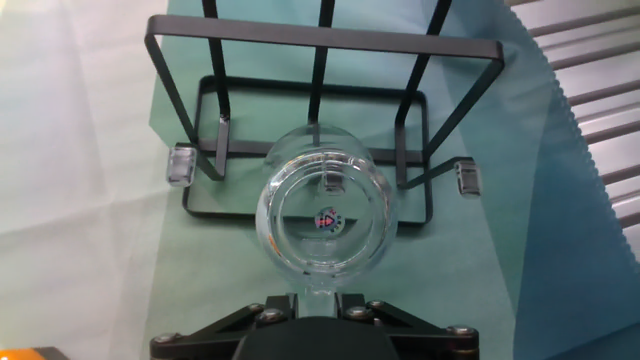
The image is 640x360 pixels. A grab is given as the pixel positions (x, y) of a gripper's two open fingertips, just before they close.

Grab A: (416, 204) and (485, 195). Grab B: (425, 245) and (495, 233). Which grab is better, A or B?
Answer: A

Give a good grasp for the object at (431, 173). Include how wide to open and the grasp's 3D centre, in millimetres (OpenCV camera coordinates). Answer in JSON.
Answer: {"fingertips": [[439, 142], [455, 235]], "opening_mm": 57, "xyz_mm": [74, 7, 268]}

